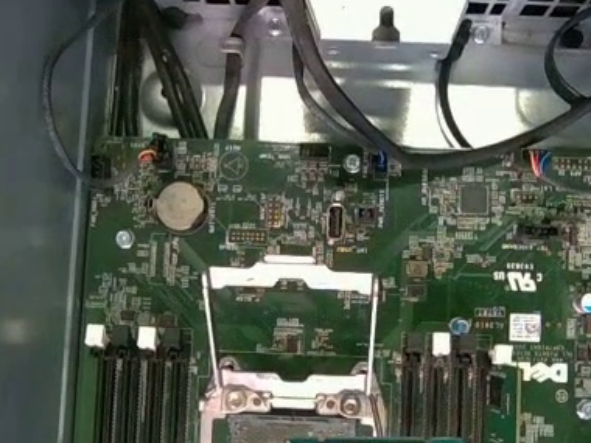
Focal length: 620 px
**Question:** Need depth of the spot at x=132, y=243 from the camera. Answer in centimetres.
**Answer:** 26.4cm

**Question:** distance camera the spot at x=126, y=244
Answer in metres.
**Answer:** 0.263m

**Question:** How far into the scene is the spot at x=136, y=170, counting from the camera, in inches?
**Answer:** 10.6in

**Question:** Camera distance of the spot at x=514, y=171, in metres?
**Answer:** 0.258m

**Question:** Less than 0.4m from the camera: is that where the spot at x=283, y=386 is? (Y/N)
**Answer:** Y

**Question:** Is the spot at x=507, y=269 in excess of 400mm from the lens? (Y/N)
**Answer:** N

